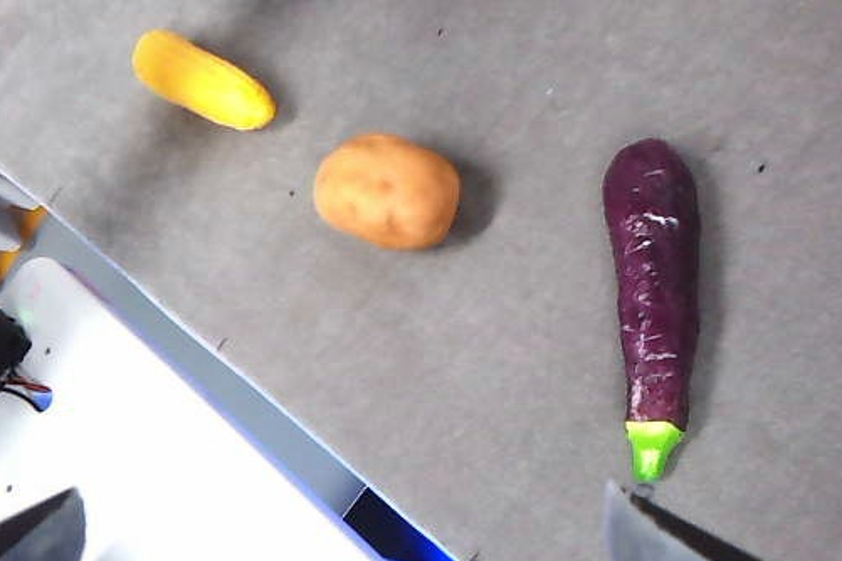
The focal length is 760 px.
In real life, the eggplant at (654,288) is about 6.0 inches long.
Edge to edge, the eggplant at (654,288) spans 1.4 inches.
